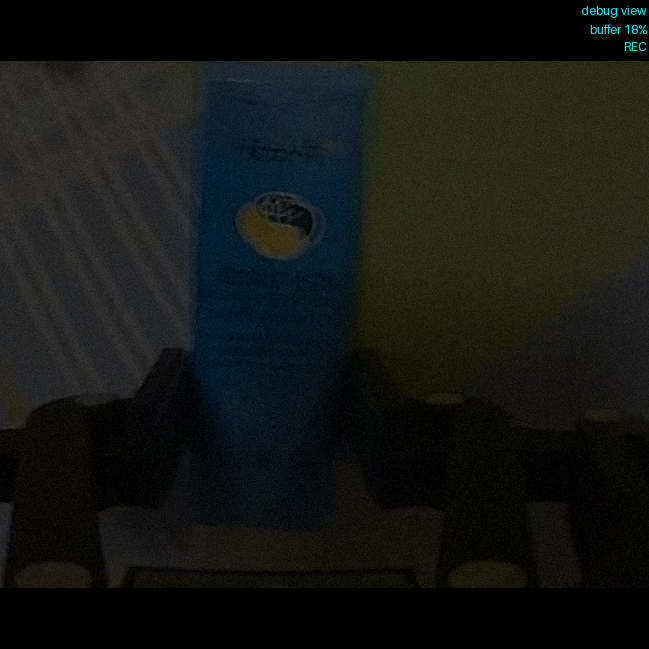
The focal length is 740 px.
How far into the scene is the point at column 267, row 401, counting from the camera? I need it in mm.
151

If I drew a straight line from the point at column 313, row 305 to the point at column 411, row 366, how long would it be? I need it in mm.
41

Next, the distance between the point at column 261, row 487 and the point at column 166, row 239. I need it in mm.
68

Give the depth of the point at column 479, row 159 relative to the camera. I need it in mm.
193

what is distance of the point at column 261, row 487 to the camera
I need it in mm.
156

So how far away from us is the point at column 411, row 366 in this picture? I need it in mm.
180

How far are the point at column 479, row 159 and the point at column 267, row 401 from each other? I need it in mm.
90

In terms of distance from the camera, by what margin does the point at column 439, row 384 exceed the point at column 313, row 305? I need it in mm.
31

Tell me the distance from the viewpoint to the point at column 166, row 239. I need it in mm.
183

